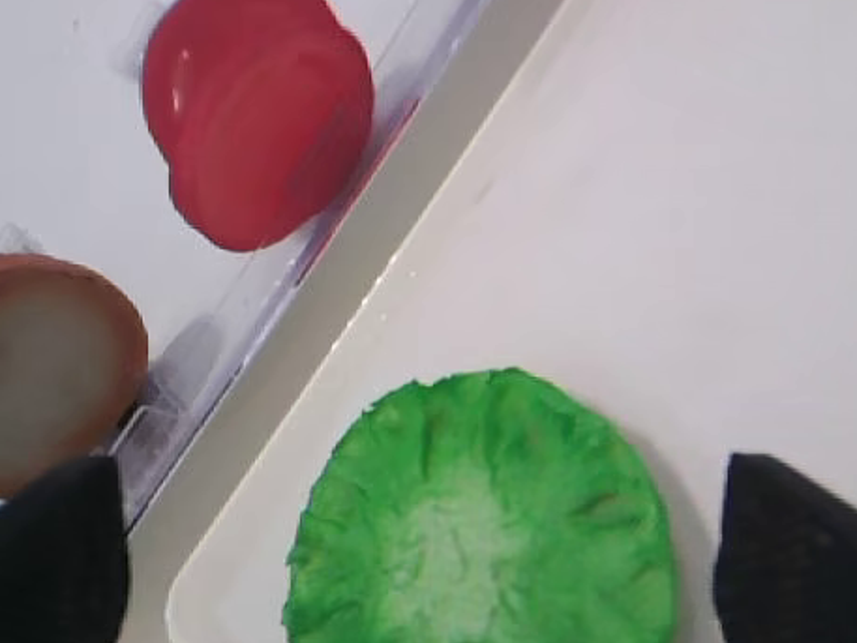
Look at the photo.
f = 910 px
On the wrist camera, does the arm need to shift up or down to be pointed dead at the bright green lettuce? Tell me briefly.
Down, toward the bright green lettuce.
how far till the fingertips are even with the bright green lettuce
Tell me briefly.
9.3 centimetres.
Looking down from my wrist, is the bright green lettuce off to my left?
No
